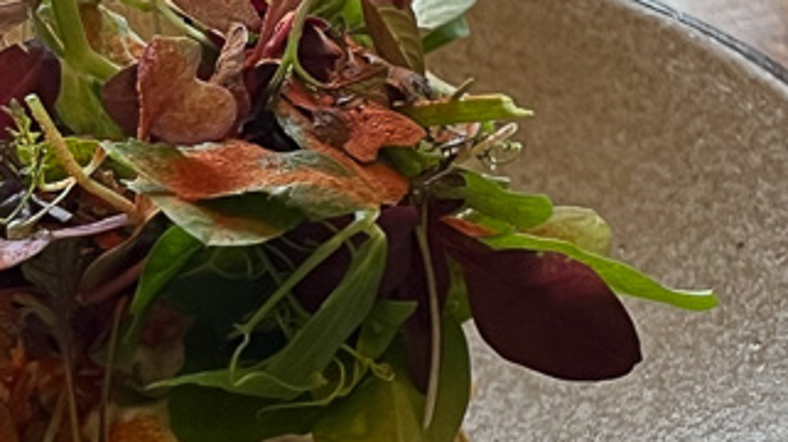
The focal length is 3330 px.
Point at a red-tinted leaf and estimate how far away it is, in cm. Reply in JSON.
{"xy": [249, 175], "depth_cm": 43.2}
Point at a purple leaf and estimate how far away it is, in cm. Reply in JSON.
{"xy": [546, 310], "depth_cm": 45.3}
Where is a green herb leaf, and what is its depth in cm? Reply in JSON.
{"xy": [607, 271], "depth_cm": 45.0}
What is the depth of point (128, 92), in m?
0.455
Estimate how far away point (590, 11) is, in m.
0.580
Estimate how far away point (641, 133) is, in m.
0.572
